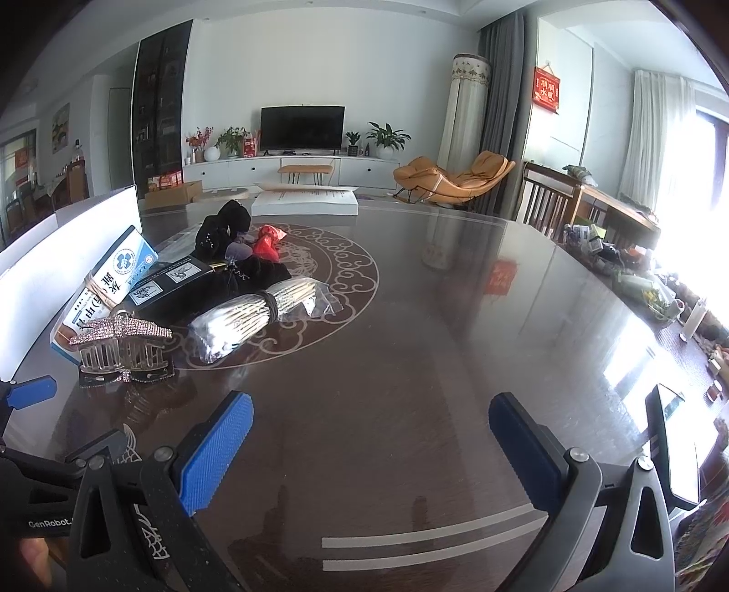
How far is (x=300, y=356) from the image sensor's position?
0.217 meters

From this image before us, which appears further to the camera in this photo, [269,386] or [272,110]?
[272,110]

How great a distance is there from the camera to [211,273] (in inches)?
8.78

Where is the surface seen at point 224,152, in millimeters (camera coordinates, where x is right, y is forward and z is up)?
(-1610, 2443, 1790)

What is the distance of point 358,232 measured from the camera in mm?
448

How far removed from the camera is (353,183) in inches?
106.17

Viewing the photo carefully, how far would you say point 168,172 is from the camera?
2.309 metres

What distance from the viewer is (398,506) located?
0.426 feet

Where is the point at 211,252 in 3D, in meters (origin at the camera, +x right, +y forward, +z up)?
(-0.199, 0.310, 0.076)

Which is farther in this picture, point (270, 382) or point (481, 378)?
point (481, 378)

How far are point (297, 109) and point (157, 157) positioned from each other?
5.910 ft

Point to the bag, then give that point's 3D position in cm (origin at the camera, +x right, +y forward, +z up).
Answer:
(255, 314), at (-9.0, 21.1, -0.1)

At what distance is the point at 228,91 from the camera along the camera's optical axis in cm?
205.9

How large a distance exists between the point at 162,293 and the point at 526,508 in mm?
332

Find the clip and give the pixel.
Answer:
(121, 346)

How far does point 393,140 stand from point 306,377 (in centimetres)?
299.4

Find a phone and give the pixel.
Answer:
(675,446)

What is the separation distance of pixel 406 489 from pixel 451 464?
0.113ft

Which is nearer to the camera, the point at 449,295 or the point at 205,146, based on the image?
the point at 449,295

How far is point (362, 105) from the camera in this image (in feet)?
7.740
